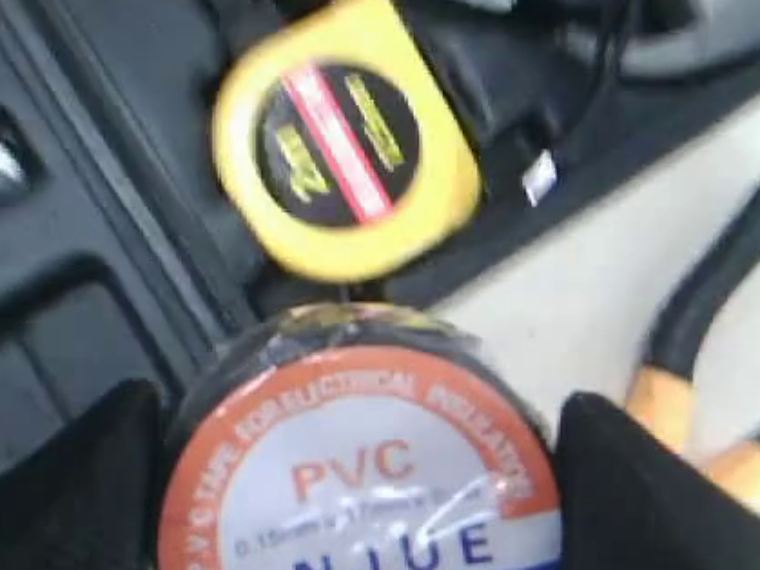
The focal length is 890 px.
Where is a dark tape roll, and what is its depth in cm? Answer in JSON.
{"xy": [361, 518], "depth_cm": 11.3}
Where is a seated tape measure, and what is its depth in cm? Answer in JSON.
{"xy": [345, 160], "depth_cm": 20.9}
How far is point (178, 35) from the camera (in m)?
0.207
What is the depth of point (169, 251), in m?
0.203
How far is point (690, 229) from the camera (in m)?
0.251
